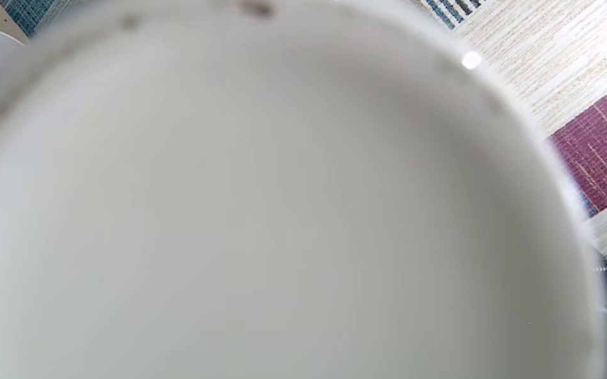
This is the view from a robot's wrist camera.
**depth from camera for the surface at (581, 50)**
626 millimeters.

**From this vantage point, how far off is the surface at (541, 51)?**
630 millimeters.

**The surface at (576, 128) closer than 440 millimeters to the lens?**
Nope.

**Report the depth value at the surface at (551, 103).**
653 millimeters.

